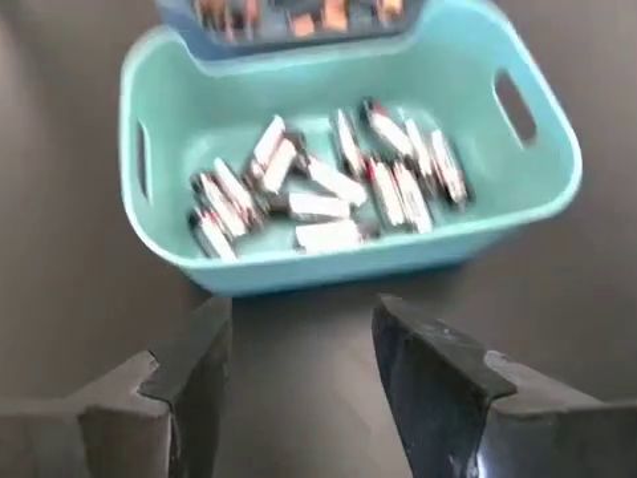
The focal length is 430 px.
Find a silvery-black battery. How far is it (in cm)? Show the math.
Location: (311, 207)
Edges: (270, 207), (349, 207)
Apparent span = 349 − 270 = 79 px
True span ≈ 4.9 cm
Depth = focal length × true span ÷ apparent span = 430 × 4.9 ÷ 79 = 26.7 cm
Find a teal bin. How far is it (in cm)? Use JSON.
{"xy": [198, 105], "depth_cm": 27.7}
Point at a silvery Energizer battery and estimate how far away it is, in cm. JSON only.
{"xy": [388, 130], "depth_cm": 28.3}
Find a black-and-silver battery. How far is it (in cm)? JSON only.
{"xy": [449, 171], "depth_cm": 26.5}
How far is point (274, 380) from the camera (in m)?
0.234
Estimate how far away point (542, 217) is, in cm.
18.0
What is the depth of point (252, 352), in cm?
24.0
